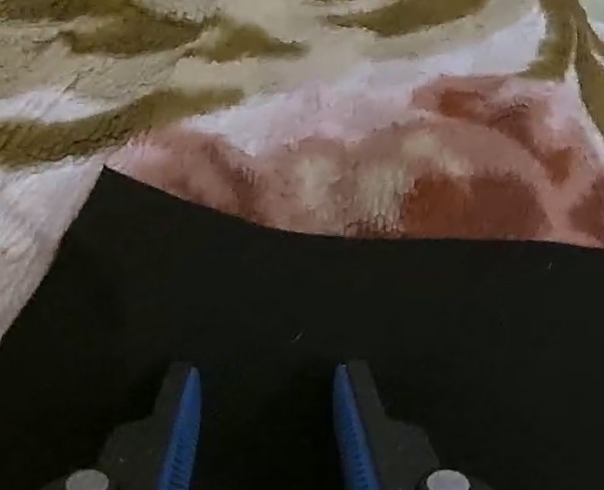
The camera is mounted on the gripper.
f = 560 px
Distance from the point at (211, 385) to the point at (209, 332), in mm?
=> 13mm
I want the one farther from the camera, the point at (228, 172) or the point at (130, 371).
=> the point at (228, 172)
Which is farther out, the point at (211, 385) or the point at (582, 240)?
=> the point at (582, 240)
